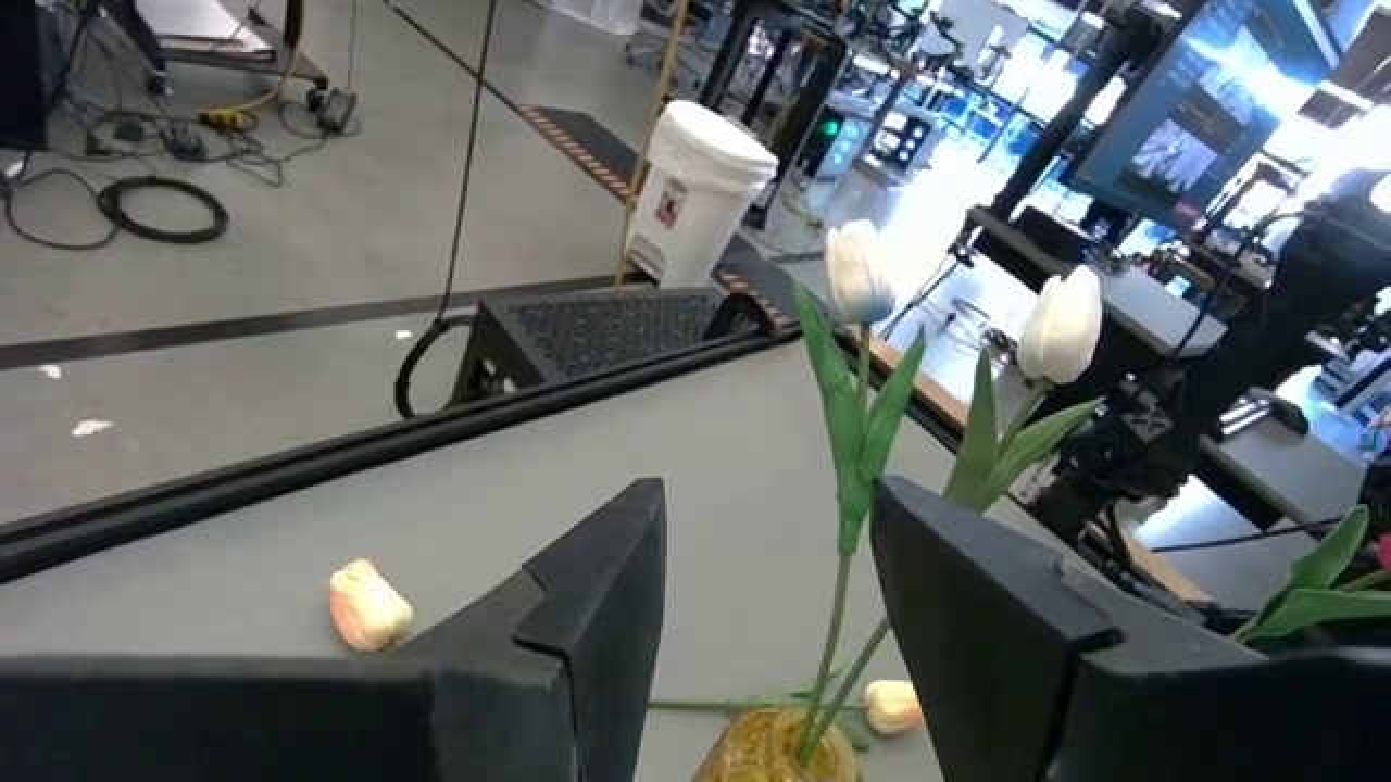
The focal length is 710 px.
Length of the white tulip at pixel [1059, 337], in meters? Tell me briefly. I'd put the white tulip at pixel [1059, 337] at 0.048 m.
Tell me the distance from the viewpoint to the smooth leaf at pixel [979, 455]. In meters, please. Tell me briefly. 0.286 m.
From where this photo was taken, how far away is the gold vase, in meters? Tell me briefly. It's about 0.328 m away.
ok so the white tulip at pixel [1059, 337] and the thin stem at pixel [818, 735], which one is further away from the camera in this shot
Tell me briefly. The thin stem is the more distant one.
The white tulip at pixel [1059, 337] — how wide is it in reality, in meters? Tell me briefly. The white tulip at pixel [1059, 337]: about 0.027 m.
